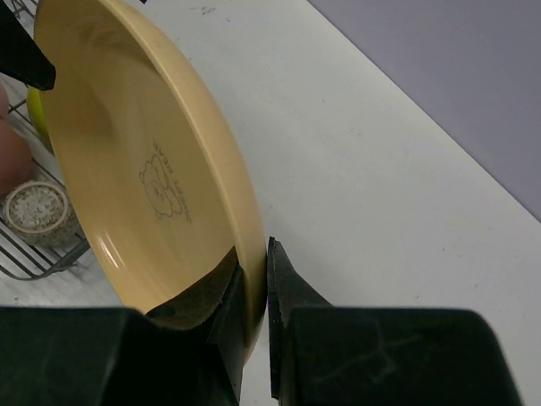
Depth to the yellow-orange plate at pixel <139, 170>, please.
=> It's 211 mm away.
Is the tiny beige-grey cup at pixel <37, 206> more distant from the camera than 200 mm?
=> Yes
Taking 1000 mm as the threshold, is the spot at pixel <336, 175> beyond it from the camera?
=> No
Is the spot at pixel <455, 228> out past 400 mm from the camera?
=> Yes
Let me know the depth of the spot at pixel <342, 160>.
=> The spot at pixel <342, 160> sits about 570 mm away.
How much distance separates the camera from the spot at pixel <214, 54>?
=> Depth: 559 mm.
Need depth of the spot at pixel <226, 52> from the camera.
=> Depth: 567 mm.
